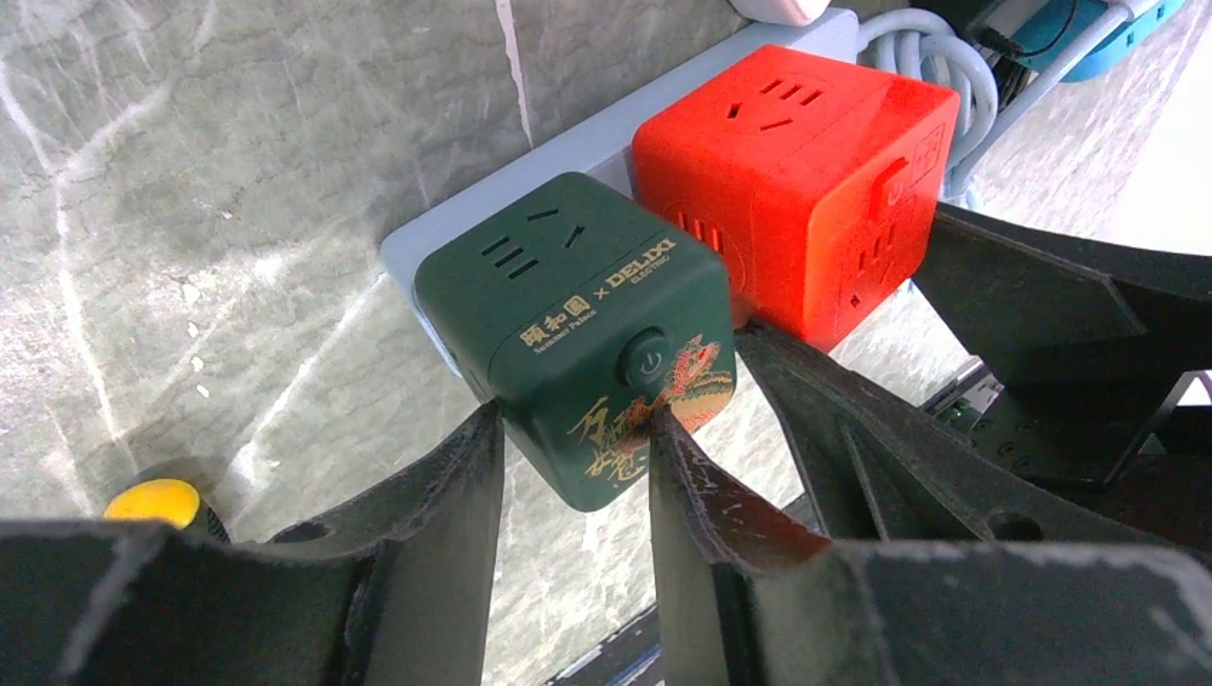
To get to the spot where the white power strip at 590,149 is, the green cube socket at 573,293 should go, by the camera's axes, 0.3 cm right, 4.5 cm up and 4.6 cm forward.
Moving the green cube socket at 573,293 over to the red cube socket at 793,157 requires a horizontal shift in the frame to the right.
Vertical direction of the green cube socket at 573,293 from the red cube socket at 793,157 in the frame: down
